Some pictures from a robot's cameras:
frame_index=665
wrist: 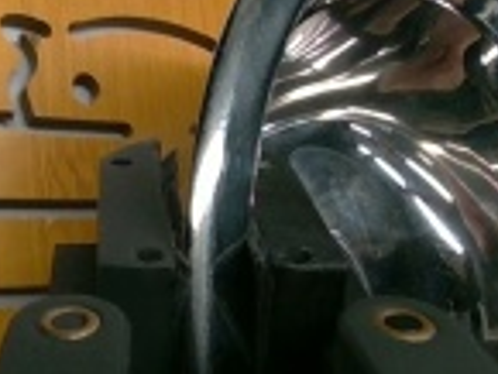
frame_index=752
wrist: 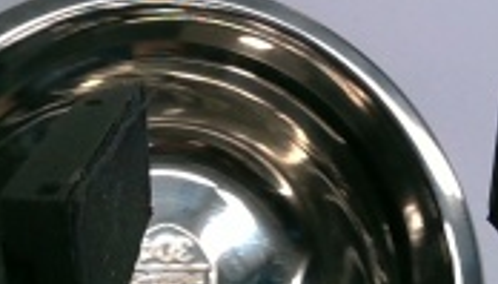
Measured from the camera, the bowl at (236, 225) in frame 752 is 183 mm away.
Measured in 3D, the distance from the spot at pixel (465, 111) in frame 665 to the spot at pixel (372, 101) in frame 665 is 22 mm.
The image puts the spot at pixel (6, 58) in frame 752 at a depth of 144 mm.
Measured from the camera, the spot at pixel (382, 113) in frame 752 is 156 mm away.
